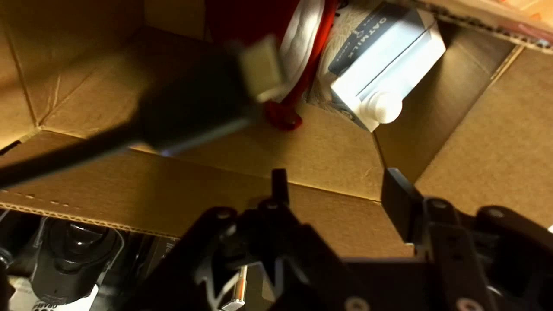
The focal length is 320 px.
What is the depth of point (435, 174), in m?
0.247
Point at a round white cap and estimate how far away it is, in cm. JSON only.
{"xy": [382, 107], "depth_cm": 25.1}
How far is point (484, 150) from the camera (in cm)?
21.2
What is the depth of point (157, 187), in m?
0.221
